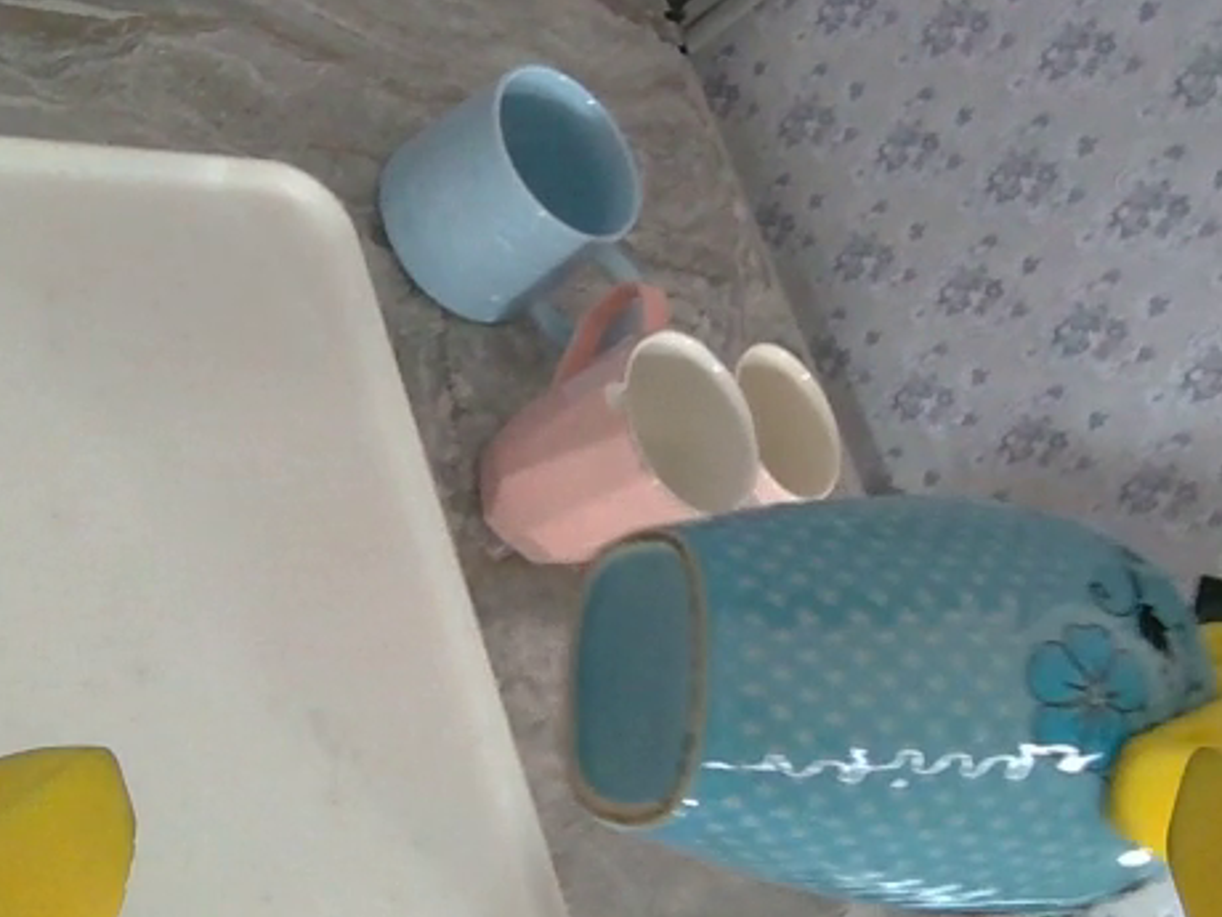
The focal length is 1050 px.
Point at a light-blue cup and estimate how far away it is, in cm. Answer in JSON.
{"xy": [511, 195], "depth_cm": 45.3}
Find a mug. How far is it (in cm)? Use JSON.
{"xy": [872, 700], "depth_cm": 16.5}
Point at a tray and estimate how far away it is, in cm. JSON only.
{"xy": [104, 495], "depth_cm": 36.3}
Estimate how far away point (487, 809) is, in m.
0.427
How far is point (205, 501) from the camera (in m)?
0.387
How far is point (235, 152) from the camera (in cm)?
45.4
